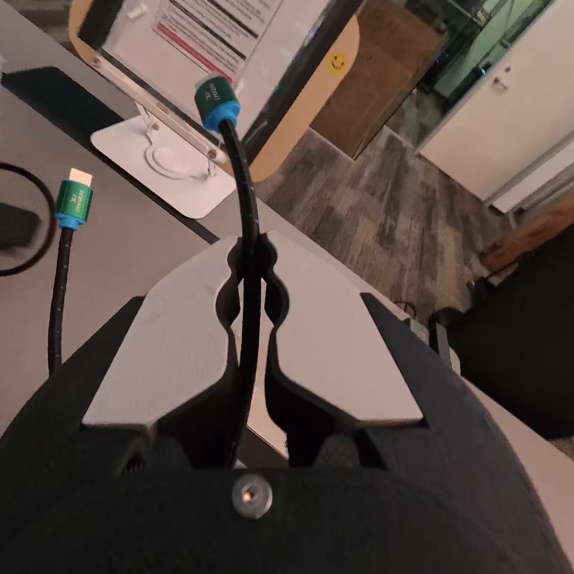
| which farther the point at (108,385) or the worktop located at (136,257) | the worktop located at (136,257) |
| the point at (189,564) depth value | 46 mm |
| range to the point at (505,78) | 3144 mm |
| the point at (386,188)/the point at (271,216) closer to camera | the point at (271,216) |
| the point at (407,260) vs the point at (318,327) nearer camera | the point at (318,327) |
| the worktop located at (136,257) ↔ the point at (108,385) distance | 421 mm |
